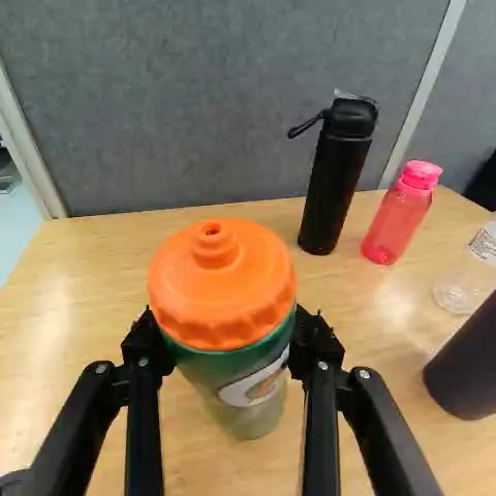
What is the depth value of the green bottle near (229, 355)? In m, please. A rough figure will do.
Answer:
Around 0.10 m.
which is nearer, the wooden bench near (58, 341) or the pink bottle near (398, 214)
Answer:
The wooden bench is nearer the lens.
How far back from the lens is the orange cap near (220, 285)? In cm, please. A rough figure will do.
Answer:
I'd say 9 cm.
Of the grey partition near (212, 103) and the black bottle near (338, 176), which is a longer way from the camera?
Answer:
The grey partition, I'd say.
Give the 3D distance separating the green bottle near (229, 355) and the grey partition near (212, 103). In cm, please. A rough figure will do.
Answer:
53 cm or so.
